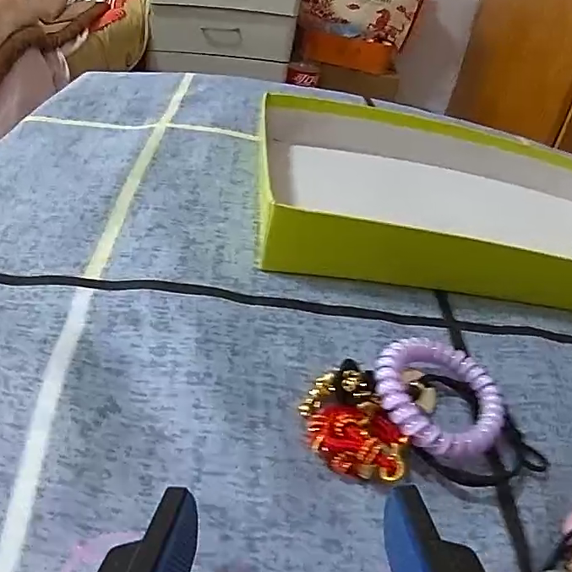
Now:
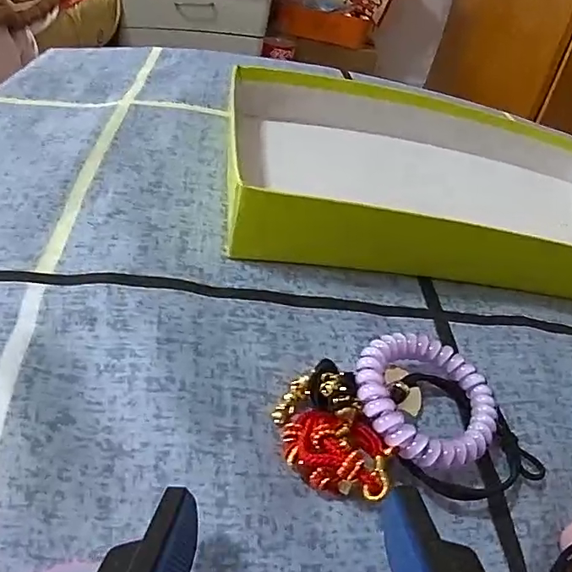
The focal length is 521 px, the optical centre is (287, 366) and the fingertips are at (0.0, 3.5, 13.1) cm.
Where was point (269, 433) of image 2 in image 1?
[296, 424]
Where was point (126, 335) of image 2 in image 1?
[168, 335]
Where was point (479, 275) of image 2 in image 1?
[492, 289]
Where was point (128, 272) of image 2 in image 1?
[170, 280]
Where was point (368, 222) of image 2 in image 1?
[389, 239]
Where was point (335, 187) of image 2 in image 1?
[358, 206]
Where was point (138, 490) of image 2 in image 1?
[178, 470]
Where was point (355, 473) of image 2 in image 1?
[374, 458]
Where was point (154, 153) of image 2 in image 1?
[189, 173]
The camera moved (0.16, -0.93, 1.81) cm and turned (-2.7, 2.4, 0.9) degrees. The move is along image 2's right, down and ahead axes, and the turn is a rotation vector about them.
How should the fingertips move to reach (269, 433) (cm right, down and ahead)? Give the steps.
Match in image 1: (296, 424)
Lens distortion: small
Corrected for the turn = (296, 424) rotated by (2.7, -2.4, -0.9) degrees = (275, 399)
Disparity in y = 399 - 433 = -34 px
Pixels from centre = 399 - 366 = 33 px
Depth = (focal length * move down - pixels from centre * move ahead) / disparity = (521 * (-0.93) - 33 * 1.81) / (-34) = (-484.53 - 59.73) / (-34) = -544.26 / (-34) = 16.0 cm
Right of the camera = (x - centre x) * depth / focal length = (269 - 287) * 16.0 / 521 = -0.6 cm
Down from the camera = (y - centre y) * depth / focal length = (433 - 366) * 16.0 / 521 = 2.1 cm
Offset = (right, down, depth) - fingertips = (-0.6, 2.1, 16.0) - (0.0, 3.5, 13.1) = (-0.6, -1.4, 2.9) cm
Between the fingers? no
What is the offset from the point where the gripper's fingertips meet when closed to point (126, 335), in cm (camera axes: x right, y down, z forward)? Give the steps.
Match in image 1: (168, 335)
Lens distortion: small
Corrected for the turn = (168, 335) rotated by (2.7, -2.4, -0.9) degrees = (144, 312)
Disparity in y = 312 - 335 = -23 px
Pixels from centre = 312 - 366 = -54 px
Depth = (focal length * move down - pixels from centre * move ahead) / disparity = (521 * (-0.93) - (-54) * 1.81) / (-23) = (-484.53 - (-97.74)) / (-23) = -386.79 / (-23) = 16.8 cm
Right of the camera: about -5.4 cm
Down from the camera: about -1.0 cm
Offset = (right, down, depth) - fingertips = (-5.4, -1.0, 16.8) - (0.0, 3.5, 13.1) = (-5.4, -4.5, 3.7) cm
Between the fingers? no
